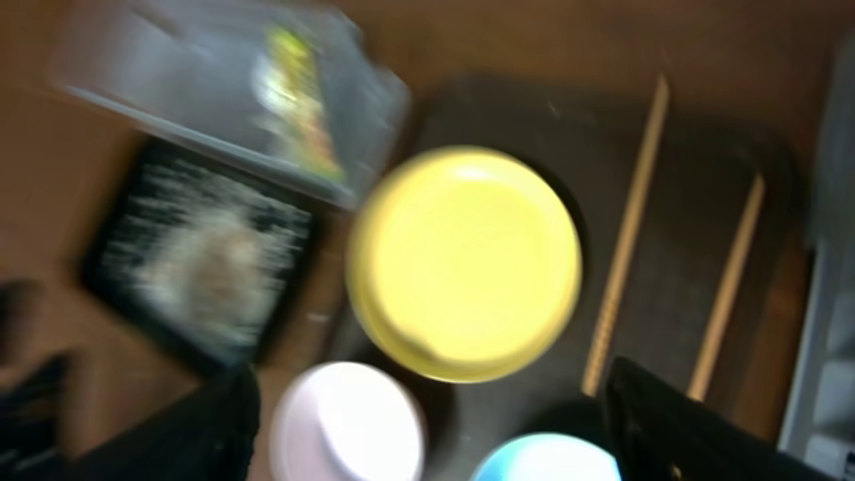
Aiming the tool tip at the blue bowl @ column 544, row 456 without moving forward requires 3.2 in to the right and 7.4 in down.
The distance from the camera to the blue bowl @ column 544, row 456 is 11.7 in.
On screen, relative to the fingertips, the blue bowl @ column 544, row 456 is lower.
